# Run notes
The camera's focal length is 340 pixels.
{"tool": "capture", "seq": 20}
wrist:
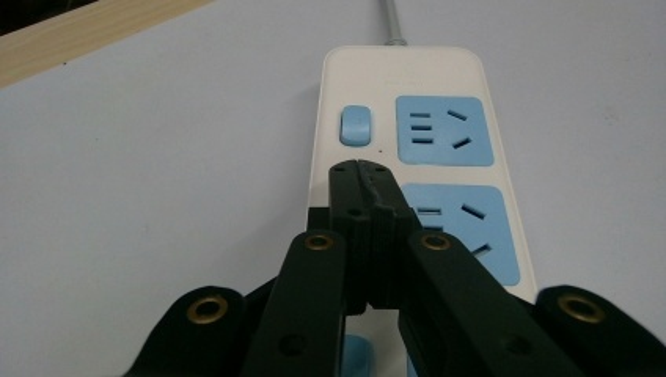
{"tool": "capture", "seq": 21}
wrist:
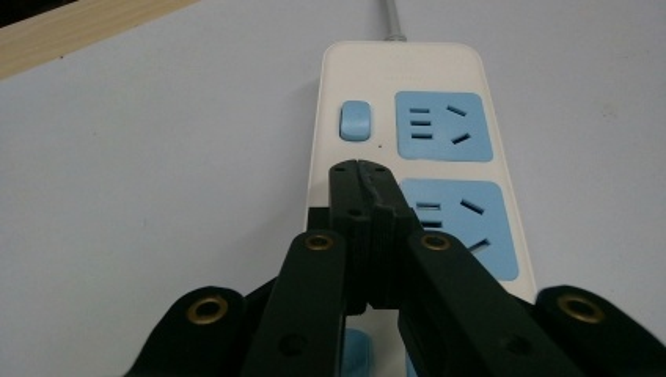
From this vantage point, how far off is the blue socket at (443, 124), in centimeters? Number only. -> 13.0
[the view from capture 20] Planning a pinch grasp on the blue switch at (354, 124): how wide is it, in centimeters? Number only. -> 1.1
